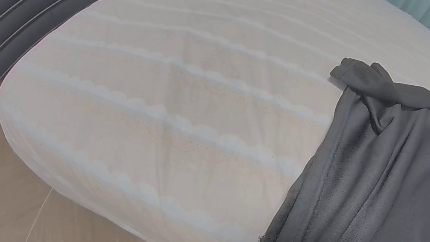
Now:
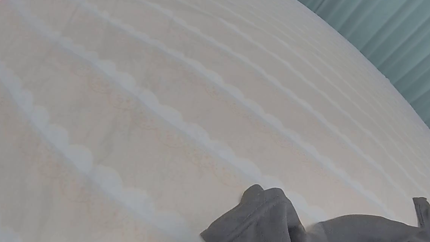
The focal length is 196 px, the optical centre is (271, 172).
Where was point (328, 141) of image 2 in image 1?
[372, 50]
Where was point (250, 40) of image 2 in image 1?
[302, 2]
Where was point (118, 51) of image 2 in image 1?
[239, 14]
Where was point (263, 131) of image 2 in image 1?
[335, 45]
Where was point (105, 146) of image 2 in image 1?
[267, 49]
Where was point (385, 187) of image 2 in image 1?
[419, 79]
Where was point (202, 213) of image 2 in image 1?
[324, 72]
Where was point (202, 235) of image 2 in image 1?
[328, 78]
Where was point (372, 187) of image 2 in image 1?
[409, 77]
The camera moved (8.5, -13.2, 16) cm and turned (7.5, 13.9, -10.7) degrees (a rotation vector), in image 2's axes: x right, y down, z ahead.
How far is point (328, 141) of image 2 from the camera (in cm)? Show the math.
Match in image 1: (372, 50)
Lens distortion: too large to triangulate
Estimated depth: about 27.2 cm
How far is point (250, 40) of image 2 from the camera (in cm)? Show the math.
Match in image 1: (302, 2)
Lens distortion: too large to triangulate
Estimated depth: about 30.3 cm
